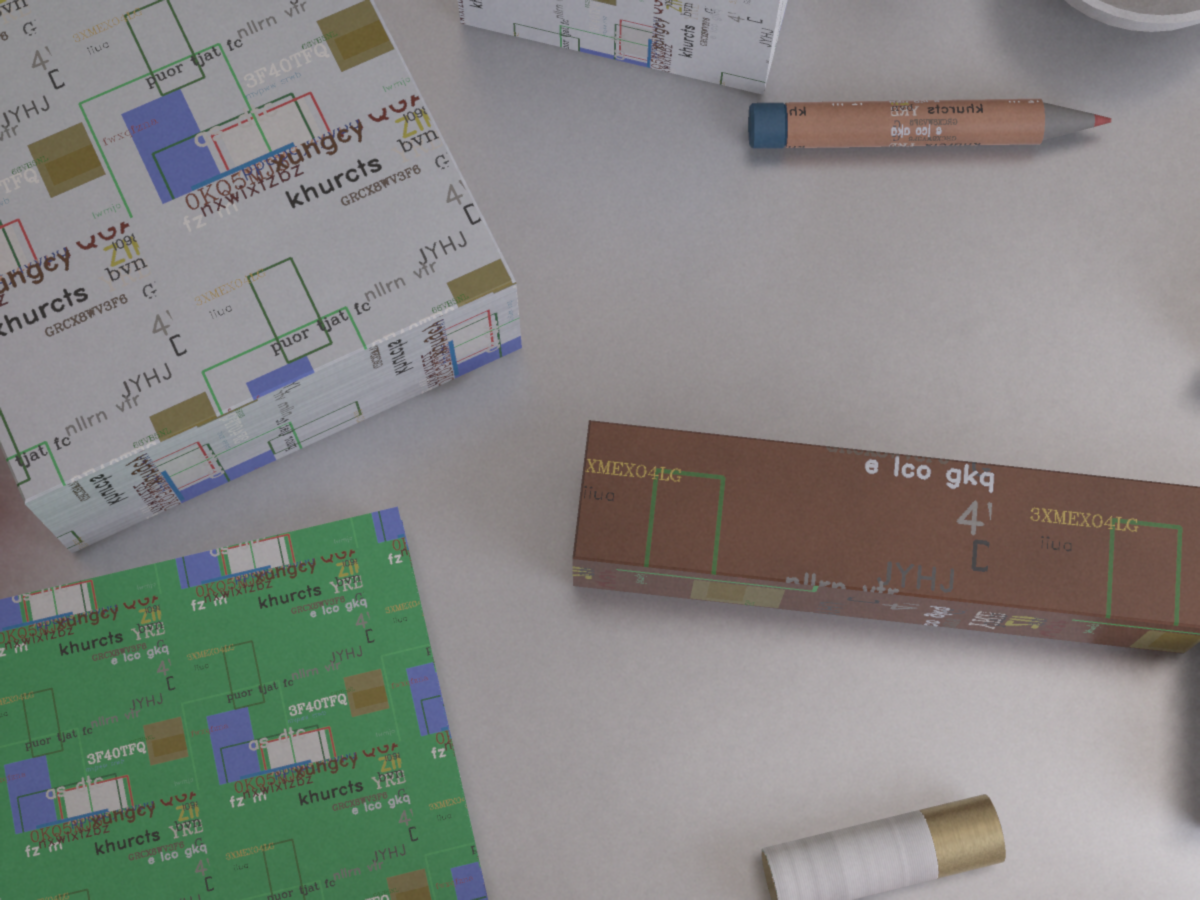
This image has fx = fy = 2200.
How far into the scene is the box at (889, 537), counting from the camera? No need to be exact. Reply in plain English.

The z-distance from the camera to the box at (889, 537) is 66 centimeters.

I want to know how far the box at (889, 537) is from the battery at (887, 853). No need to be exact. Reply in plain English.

As the crow flies, the box at (889, 537) to the battery at (887, 853) is 9 centimeters.

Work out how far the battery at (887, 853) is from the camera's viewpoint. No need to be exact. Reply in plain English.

The estimated depth of the battery at (887, 853) from the camera is 65 centimeters.

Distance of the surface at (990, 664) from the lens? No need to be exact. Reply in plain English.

The camera sees the surface at (990, 664) at a depth of 69 centimeters.

